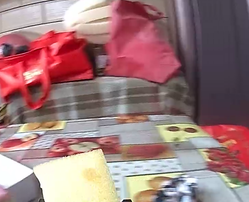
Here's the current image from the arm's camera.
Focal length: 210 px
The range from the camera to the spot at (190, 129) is 55.3 centimetres.
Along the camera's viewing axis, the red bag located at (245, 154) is 59.2 centimetres out.
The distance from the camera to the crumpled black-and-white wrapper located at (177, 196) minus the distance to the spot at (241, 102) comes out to -53.5 centimetres.
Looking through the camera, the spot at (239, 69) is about 76.4 centimetres away.
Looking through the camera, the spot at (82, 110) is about 79.5 centimetres away.
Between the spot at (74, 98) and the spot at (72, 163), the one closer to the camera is the spot at (72, 163).
